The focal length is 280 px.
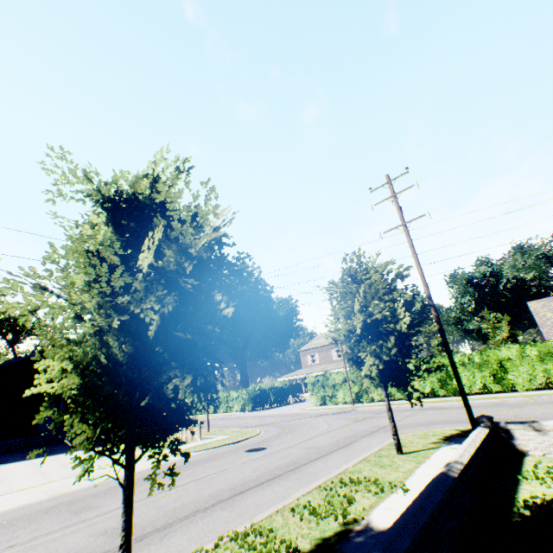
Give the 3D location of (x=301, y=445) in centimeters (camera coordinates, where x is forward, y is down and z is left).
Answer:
(1284, 784, -118)

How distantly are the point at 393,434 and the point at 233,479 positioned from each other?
5.56 m

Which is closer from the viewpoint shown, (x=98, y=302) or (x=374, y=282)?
(x=98, y=302)

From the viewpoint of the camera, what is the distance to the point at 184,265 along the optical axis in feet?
13.8

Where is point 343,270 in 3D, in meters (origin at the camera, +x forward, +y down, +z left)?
(11.05, -0.26, -2.68)

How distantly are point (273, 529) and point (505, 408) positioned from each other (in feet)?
51.9

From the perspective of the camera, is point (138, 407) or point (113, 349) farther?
point (138, 407)

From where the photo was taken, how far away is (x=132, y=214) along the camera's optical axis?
462 centimetres

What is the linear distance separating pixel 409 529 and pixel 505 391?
25.0 meters

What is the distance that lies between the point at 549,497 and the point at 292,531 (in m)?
5.06

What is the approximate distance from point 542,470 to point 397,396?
64.7 ft

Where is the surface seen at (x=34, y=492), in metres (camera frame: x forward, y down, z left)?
(10.68, 8.36, 9.33)

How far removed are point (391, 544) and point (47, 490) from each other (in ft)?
45.4

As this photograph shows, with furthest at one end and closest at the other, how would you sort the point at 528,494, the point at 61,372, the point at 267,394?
the point at 267,394
the point at 528,494
the point at 61,372

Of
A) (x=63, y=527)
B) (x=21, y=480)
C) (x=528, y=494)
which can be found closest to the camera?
(x=528, y=494)

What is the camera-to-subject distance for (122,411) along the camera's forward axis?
381 cm

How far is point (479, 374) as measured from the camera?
21234mm

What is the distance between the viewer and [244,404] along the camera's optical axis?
37125 mm

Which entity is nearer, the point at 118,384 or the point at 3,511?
the point at 118,384

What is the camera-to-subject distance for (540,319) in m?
28.5

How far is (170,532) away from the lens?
241 inches

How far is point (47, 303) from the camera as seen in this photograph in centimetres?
387

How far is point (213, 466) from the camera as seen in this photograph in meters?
11.3
